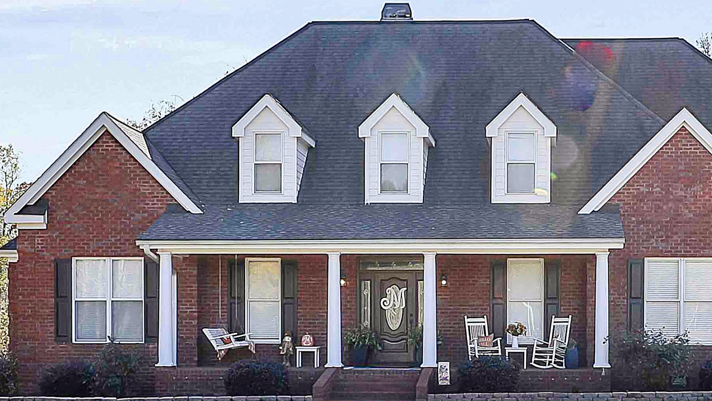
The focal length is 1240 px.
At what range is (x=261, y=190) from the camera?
2839cm

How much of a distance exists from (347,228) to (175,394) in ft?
16.1

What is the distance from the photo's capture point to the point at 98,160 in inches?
1080

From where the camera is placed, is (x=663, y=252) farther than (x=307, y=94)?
No

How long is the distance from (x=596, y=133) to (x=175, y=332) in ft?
34.7

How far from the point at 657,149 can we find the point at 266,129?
871cm

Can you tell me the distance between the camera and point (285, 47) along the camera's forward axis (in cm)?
3216

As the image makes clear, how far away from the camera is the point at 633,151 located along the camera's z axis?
28038 mm

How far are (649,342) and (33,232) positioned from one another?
13317 millimetres

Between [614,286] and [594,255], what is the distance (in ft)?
3.20

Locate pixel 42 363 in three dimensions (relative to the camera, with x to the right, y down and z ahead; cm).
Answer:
(-664, 350, 2746)

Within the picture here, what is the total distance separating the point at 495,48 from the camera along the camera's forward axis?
3133 centimetres

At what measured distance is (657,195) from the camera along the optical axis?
25.7 m

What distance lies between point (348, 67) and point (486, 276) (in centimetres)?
720

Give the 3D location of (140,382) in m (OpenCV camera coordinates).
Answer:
(-4.46, 3.81, 26.63)

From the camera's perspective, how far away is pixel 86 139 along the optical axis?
89.7ft

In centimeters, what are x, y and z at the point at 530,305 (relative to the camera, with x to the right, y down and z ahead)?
(382, 230, 2692)

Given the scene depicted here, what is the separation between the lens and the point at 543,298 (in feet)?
88.2

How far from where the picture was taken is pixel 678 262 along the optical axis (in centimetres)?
2569

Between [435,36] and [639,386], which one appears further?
[435,36]
